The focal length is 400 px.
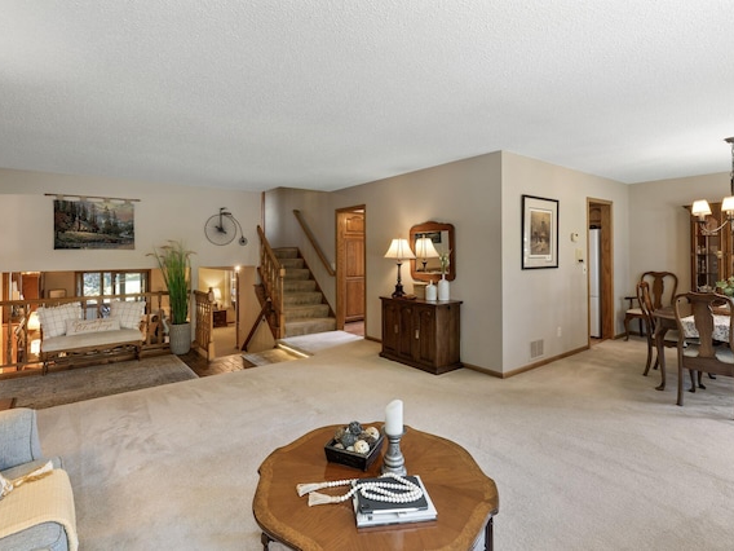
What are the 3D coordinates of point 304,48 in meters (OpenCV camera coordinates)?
(-0.33, -1.18, 2.06)

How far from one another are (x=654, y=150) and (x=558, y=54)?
2870mm

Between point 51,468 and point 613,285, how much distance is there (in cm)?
669

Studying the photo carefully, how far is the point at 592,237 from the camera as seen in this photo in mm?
6105

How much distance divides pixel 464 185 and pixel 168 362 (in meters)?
4.42

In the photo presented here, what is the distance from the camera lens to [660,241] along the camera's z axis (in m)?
6.01

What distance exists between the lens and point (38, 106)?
2.79 metres

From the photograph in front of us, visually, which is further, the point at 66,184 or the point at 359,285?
the point at 359,285

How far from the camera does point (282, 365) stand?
4745 mm

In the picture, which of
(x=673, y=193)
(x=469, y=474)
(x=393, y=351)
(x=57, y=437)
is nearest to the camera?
(x=469, y=474)

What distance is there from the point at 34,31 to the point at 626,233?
7.15 metres

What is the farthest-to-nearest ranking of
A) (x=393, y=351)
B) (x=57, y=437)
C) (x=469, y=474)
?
(x=393, y=351) → (x=57, y=437) → (x=469, y=474)

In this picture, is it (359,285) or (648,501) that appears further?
(359,285)

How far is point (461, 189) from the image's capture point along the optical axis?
15.0 ft

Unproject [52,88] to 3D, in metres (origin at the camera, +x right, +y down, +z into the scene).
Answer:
(-2.02, -1.20, 2.49)

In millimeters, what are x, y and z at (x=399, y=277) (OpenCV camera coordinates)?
(427, 25, 5238)

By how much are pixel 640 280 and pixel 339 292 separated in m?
4.71

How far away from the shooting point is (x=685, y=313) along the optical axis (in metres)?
4.06

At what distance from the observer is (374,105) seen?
9.36 ft

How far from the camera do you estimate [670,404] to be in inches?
137

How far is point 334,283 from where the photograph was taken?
697 cm

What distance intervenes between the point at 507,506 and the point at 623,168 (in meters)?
4.72

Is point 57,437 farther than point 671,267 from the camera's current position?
No
